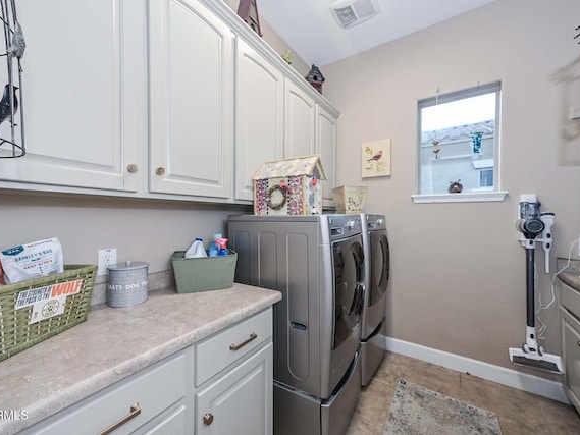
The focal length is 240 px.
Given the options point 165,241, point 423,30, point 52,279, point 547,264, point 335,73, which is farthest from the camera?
point 335,73

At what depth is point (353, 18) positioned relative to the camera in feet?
6.67

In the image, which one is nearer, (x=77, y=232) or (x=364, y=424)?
(x=77, y=232)

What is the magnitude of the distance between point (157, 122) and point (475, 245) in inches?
93.2

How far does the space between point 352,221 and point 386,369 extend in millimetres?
1457

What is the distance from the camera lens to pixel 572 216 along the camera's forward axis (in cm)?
174

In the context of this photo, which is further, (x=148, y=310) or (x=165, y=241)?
(x=165, y=241)

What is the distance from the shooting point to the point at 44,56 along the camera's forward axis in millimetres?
703

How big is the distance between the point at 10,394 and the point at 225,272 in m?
0.79

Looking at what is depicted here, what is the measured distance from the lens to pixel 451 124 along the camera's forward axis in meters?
2.24

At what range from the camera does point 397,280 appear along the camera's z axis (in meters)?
2.32

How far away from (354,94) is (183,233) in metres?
2.19

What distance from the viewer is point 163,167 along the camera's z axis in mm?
1033

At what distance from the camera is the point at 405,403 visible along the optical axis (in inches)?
66.1

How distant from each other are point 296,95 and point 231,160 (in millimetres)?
927

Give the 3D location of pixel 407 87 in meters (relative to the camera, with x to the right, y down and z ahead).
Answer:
(1.07, -1.20, 2.27)

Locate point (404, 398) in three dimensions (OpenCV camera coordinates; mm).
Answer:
(789, 1263, 1724)

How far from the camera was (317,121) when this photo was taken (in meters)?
2.25

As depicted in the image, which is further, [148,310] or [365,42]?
[365,42]

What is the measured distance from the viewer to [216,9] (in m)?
1.23

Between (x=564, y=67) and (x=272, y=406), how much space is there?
9.34ft

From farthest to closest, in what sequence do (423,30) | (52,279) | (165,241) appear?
1. (423,30)
2. (165,241)
3. (52,279)

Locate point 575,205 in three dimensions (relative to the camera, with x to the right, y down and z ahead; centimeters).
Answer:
(193, -8, 173)
